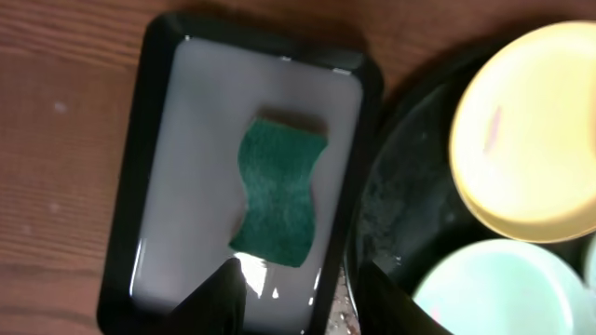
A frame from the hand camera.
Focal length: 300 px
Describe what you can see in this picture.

A dark green, sponge-like piece lies in a grey tray with a black rim on a wooden surface, beside a round black tray holding pale yellow and pale teal cups or bowls, with dark gripper fingers at the bottom edge.

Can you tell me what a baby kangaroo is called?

A baby kangaroo is called a joey.

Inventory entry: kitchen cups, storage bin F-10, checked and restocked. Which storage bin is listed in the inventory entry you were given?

The entry lists storage bin F-10.

Can you confirm the green sponge seen at column 279, row 191 lies to the right of the end effector?

no

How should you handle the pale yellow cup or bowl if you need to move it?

Grip the rim gently, keep it level

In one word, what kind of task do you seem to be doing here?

Tidying

Could you tell me how far to the left or right the small black tray seen at column 142, row 139 is from the fingers? (Unit: m)

left by 0.129

